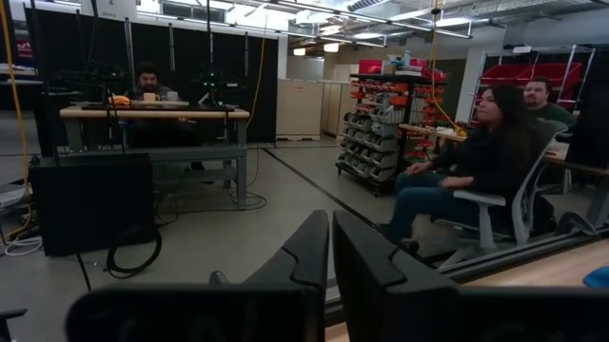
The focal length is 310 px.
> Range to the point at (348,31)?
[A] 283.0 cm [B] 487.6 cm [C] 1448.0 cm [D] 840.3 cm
[B] 487.6 cm
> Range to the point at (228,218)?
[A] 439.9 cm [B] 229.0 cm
[B] 229.0 cm
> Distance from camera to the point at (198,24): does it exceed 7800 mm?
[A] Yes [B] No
[B] No
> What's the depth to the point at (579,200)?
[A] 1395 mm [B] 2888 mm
[B] 2888 mm
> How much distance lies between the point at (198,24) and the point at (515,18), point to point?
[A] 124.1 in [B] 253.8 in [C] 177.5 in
[C] 177.5 in
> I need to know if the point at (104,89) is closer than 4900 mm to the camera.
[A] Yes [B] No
[A] Yes
